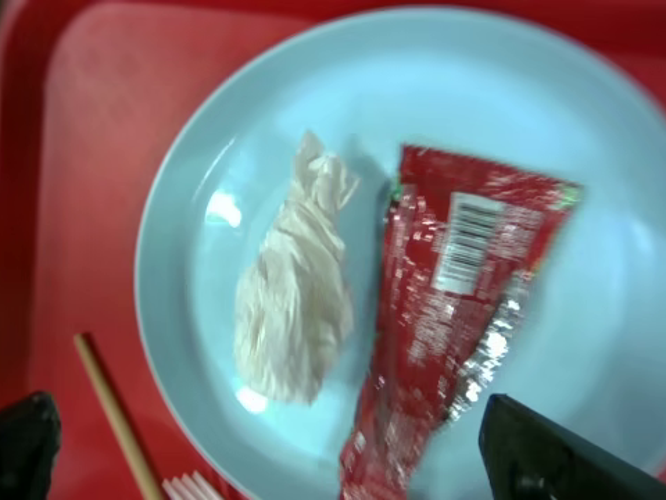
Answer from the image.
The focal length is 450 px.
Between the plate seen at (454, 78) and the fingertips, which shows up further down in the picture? The fingertips.
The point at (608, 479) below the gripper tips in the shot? Yes.
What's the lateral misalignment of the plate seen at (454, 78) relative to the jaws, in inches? 2.3 in right.
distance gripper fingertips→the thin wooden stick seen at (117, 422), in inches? 5.8 in.
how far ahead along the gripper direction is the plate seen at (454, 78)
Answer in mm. 80 mm.
